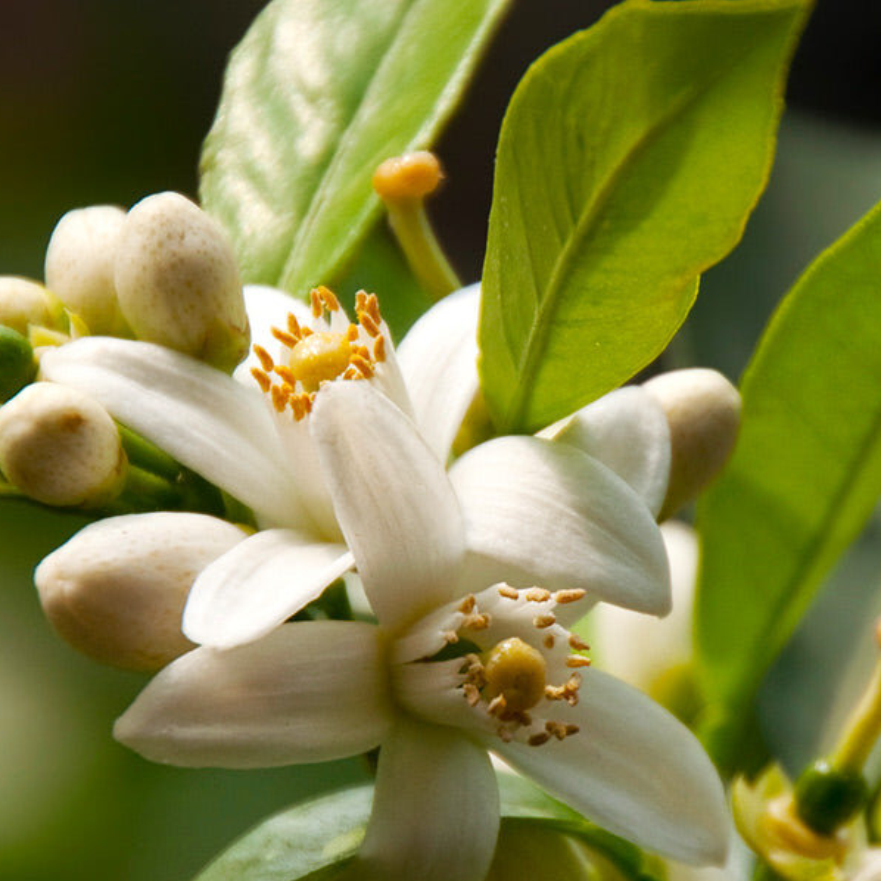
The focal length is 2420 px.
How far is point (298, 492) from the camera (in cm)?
15.0
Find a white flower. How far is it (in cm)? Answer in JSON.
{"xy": [430, 389], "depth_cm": 15.4}
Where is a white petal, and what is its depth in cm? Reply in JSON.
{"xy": [264, 700], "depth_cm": 14.0}
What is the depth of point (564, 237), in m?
0.145
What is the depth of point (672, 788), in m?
0.148
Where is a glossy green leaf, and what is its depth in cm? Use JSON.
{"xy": [856, 385], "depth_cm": 17.3}
